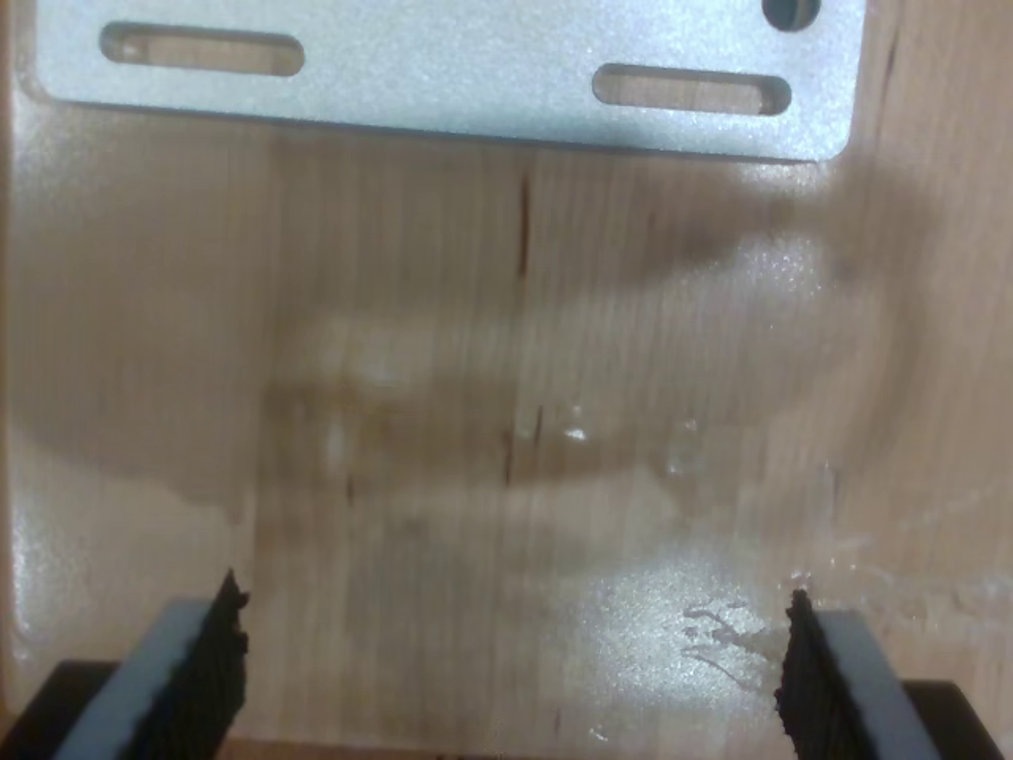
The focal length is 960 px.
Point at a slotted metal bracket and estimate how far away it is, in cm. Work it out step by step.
Pixel: (443, 72)
Endpoints: (38, 80), (855, 80)
Apparent size = 855 - 38 = 817 px
Real size: about 12.8 cm
Distance from the camera = focal length * real size / apparent size = 960 * 12.8 / 817 = 15.0 cm
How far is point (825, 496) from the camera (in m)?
0.176
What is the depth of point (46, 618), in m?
0.175
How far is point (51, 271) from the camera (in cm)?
16.1
